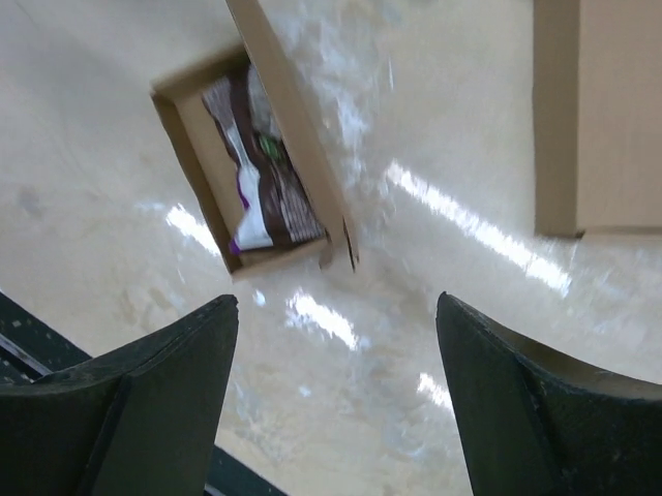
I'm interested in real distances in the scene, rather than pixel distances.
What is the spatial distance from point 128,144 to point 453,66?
0.223 meters

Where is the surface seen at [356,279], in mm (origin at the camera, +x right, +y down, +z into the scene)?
(11, 17, 270)

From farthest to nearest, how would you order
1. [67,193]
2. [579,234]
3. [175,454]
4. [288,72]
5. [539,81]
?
[67,193] > [288,72] > [539,81] > [579,234] > [175,454]

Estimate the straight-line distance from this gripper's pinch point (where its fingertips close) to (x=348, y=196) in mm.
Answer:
129

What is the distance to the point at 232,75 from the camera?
0.249 m

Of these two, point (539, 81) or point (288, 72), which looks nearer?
point (539, 81)

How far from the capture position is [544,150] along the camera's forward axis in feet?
0.783

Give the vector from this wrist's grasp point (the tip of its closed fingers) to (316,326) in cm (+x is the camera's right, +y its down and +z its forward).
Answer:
(-1.4, 3.0, 12.5)

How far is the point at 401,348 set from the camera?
0.269 metres

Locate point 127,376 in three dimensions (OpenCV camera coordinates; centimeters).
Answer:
(-3.9, 2.3, 7.5)

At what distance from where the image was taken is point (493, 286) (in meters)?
0.260

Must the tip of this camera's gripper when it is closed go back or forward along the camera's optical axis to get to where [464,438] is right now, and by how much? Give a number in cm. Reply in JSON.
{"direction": "back", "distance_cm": 3.4}

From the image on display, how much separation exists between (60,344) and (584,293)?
36.5cm

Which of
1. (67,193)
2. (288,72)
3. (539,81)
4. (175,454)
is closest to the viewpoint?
(175,454)

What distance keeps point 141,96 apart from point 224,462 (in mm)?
264

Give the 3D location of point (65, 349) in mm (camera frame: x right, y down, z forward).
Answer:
(-201, 70, 296)

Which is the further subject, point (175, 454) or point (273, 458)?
point (273, 458)

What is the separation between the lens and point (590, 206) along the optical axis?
0.204m

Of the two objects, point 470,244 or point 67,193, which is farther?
point 67,193

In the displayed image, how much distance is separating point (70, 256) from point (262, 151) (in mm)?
169

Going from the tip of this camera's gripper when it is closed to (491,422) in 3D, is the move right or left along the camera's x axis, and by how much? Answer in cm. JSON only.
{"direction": "right", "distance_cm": 3.7}

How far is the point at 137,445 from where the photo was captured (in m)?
0.076

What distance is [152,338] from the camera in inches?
3.89

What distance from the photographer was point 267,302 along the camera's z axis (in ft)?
0.910

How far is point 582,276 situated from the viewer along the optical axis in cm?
25.4

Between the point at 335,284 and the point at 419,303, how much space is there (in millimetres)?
56

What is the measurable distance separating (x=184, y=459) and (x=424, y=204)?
205mm
